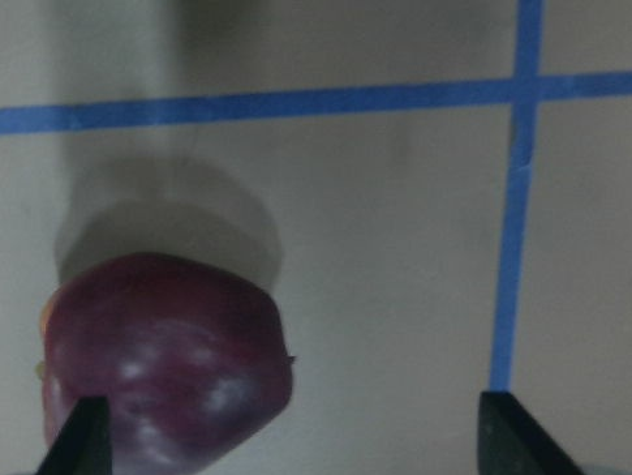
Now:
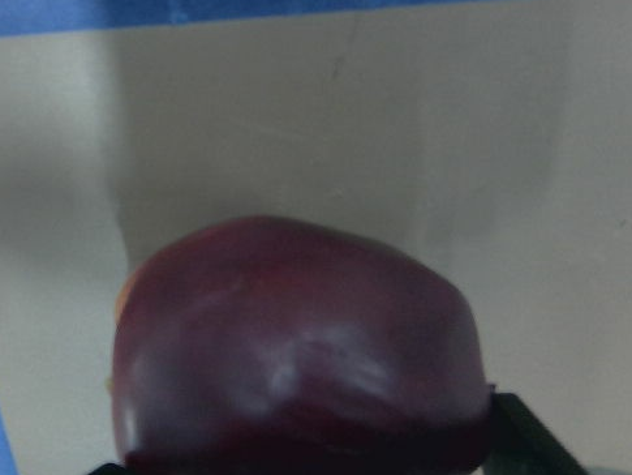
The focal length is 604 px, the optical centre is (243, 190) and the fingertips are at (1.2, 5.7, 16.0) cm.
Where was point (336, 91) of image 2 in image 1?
[186, 175]
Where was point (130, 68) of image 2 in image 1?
[44, 158]
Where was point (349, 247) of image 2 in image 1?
[200, 269]
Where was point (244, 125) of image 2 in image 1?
[124, 196]
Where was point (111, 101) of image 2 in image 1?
[31, 180]
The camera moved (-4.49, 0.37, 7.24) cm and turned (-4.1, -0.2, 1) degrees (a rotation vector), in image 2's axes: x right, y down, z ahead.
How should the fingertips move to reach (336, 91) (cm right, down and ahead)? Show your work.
Match in image 1: (186, 175)
Lens distortion: small
With the camera's turn undone = (186, 175) rotated by (4.1, 0.2, -1) degrees = (187, 133)
Disparity in x = 187 - 336 = -149 px
Pixels from centre = 187 - 243 = -56 px
Depth = (focal length * move right - pixels from centre * move ahead) / disparity = (604 * (-4.49) - (-56) * 7.24) / (-149) = (-2711.96 - (-405.44)) / (-149) = -2306.52 / (-149) = 15.5 cm
Right of the camera = (x - centre x) * depth / focal length = (336 - 243) * 15.5 / 604 = 2.4 cm
Down from the camera = (y - centre y) * depth / focal length = (91 - 190) * 15.5 / 604 = -2.5 cm
From the fingertips = (right, down, depth) - fingertips = (2.4, -2.5, 15.5) - (1.2, 5.7, 16.0) = (1.2, -8.2, -0.5) cm
If I closed now, would that point be between the fingertips? no
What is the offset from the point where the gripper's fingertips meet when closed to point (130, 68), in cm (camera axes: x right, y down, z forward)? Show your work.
Match in image 1: (44, 158)
Lens distortion: small
With the camera's turn undone = (44, 158) rotated by (4.1, 0.2, -1) degrees = (44, 118)
Disparity in x = 44 - 130 = -86 px
Pixels from centre = 44 - 243 = -199 px
Depth = (focal length * move right - pixels from centre * move ahead) / disparity = (604 * (-4.49) - (-199) * 7.24) / (-86) = (-2711.96 - (-1440.76)) / (-86) = -1271.2 / (-86) = 14.8 cm
Right of the camera = (x - centre x) * depth / focal length = (130 - 243) * 14.8 / 604 = -2.8 cm
Down from the camera = (y - centre y) * depth / focal length = (68 - 190) * 14.8 / 604 = -3.0 cm
From the fingertips = (right, down, depth) - fingertips = (-2.8, -3.0, 14.8) - (1.2, 5.7, 16.0) = (-4.0, -8.7, -1.2) cm
If I closed now, would that point be between the fingertips? no
